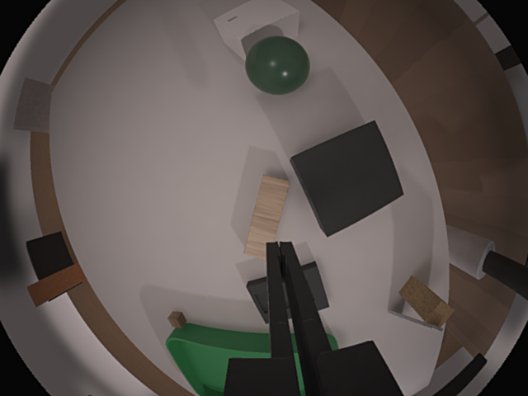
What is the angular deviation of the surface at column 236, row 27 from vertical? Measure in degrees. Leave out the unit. 90
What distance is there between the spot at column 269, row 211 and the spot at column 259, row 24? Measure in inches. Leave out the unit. 8
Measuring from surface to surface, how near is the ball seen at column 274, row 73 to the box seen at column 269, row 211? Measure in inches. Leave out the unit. 3
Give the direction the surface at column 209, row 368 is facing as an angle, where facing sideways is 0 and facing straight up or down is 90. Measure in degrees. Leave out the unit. 90
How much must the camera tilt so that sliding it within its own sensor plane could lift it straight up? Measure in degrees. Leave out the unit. 82
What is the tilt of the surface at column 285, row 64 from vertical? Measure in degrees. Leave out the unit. 53
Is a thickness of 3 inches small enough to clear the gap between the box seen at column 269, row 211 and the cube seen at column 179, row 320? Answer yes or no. Yes.
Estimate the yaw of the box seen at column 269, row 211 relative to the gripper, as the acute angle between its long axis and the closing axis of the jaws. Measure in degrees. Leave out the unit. 74
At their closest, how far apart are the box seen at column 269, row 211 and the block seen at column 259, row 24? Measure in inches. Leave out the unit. 6
